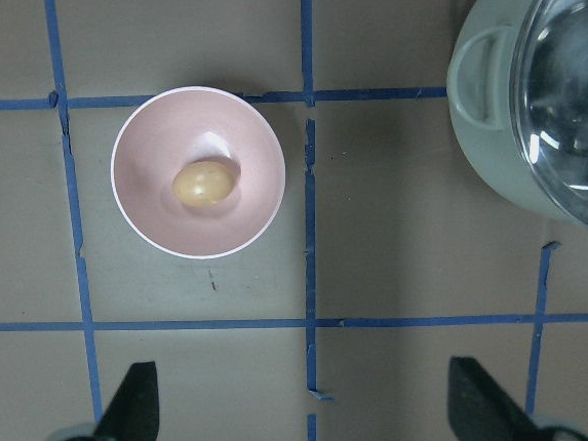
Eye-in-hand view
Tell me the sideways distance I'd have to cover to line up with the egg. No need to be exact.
7 centimetres to the left
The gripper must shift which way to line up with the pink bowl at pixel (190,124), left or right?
left
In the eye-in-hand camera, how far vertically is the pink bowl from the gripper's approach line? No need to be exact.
10 centimetres up
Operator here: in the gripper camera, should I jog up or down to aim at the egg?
up
